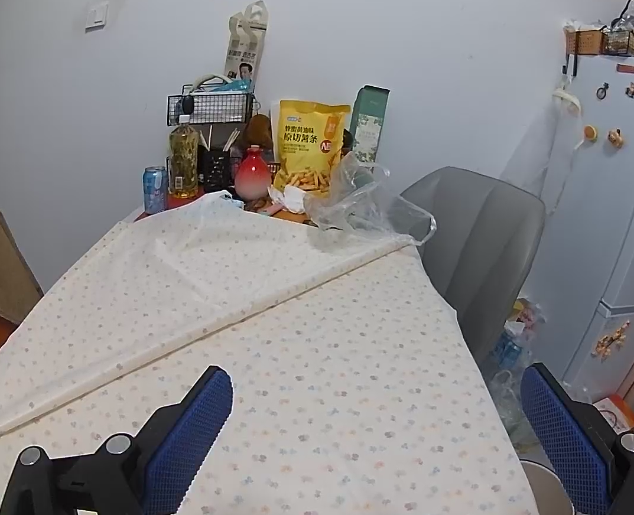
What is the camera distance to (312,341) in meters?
0.476

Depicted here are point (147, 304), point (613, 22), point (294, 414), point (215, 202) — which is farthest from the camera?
point (613, 22)

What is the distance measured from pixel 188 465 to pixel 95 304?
518mm

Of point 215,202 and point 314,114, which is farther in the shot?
point 314,114

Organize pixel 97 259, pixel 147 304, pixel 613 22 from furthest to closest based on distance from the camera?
pixel 613 22, pixel 97 259, pixel 147 304

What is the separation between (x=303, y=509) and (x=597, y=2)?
6.132ft

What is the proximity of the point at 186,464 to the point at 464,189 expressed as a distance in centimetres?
104.1

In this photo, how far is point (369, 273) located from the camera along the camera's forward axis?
66.6 cm

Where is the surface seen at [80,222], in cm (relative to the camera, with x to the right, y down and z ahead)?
(-97.7, -14.3, 125.4)

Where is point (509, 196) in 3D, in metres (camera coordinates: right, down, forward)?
(0.510, -0.169, 0.869)

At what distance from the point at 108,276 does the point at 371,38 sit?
104.6 cm

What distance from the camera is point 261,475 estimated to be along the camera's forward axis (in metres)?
0.289

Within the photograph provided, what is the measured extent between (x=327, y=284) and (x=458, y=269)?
513mm

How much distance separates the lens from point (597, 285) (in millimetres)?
954

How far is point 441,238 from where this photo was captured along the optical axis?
39.69 inches

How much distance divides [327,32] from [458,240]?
0.796 metres

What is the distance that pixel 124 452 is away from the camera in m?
0.067

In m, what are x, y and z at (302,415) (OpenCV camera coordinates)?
(-0.019, 0.167, 0.361)

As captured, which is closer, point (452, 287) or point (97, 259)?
point (97, 259)

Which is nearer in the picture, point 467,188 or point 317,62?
point 467,188

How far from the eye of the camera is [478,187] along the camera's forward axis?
957 millimetres

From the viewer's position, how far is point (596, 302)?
3.140 feet

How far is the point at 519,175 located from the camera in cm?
123.3
